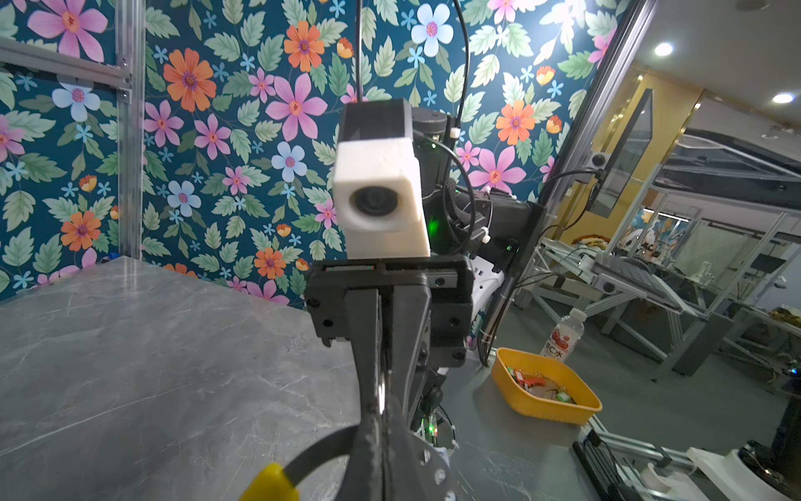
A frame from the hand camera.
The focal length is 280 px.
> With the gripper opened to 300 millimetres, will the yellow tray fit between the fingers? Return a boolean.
true
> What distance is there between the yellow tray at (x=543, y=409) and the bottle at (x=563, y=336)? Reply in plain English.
The 3D distance between the yellow tray and the bottle comes to 264 millimetres.
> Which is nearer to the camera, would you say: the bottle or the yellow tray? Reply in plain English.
For the bottle versus the yellow tray, closer to the camera is the yellow tray.
